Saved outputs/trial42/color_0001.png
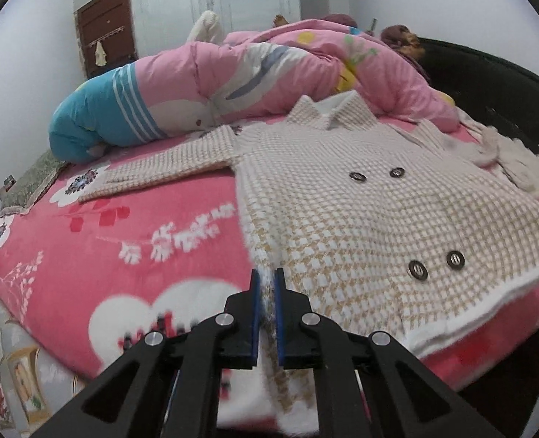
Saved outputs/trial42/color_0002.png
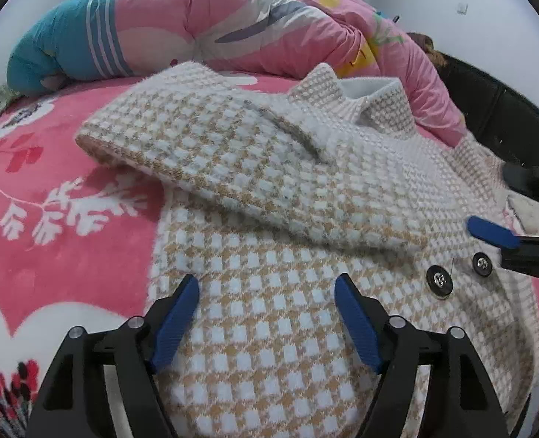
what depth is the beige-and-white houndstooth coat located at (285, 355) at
It's roughly 3.6 inches from the lens.

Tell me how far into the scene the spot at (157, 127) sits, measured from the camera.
Around 5.0 inches.

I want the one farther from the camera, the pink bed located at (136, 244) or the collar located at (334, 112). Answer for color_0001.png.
I think the collar.

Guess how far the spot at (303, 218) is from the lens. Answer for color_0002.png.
5.1 inches, roughly.

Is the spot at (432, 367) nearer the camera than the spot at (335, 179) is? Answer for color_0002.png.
Yes

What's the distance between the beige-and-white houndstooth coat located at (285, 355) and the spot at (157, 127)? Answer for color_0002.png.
Best guess: 5.9 inches.

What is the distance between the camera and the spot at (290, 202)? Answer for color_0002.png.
Depth: 5.2 inches.

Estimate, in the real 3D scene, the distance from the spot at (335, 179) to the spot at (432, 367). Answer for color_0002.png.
About 5.0 inches, straight-line.

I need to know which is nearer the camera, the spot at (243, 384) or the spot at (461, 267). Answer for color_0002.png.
The closer one is the spot at (243, 384).

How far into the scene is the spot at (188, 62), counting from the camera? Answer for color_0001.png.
Looks like 18.7 inches.

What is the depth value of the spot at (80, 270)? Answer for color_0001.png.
I'd estimate 9.7 inches.

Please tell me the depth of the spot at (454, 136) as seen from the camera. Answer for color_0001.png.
Estimated at 21.9 inches.

